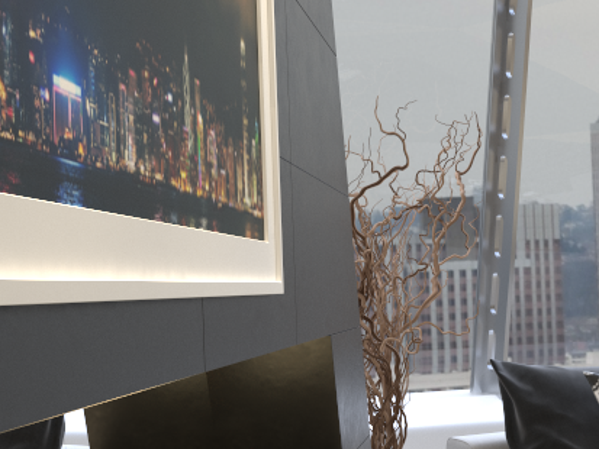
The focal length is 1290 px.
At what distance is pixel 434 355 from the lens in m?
6.49

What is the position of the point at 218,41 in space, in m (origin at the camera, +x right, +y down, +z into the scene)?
(-0.14, -0.32, 2.33)

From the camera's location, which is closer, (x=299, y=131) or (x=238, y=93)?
(x=238, y=93)

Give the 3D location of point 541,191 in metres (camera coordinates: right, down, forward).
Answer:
(1.21, -0.17, 6.38)

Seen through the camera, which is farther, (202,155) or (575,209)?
(575,209)

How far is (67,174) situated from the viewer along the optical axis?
150 cm

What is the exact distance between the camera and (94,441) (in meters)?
2.78

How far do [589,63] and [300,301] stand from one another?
3543mm

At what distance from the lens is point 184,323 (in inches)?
79.8

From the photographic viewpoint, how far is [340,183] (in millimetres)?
4078

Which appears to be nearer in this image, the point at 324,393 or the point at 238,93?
the point at 238,93

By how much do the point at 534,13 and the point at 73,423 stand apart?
13.5ft

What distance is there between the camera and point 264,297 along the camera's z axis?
270 cm

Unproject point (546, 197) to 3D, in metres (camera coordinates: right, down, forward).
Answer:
(1.24, -0.14, 6.40)

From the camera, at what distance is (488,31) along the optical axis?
6137 millimetres

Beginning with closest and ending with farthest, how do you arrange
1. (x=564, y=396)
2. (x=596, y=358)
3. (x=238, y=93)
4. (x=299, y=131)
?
1. (x=238, y=93)
2. (x=299, y=131)
3. (x=564, y=396)
4. (x=596, y=358)

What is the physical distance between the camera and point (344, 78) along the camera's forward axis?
239 inches

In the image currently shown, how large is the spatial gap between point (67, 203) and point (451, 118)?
4846 mm

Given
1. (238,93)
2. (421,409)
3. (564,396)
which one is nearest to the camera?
(238,93)

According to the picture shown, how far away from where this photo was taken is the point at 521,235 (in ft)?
21.1

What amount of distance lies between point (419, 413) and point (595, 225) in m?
1.35

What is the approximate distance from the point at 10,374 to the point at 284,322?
164 cm

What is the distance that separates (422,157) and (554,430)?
6.26 feet
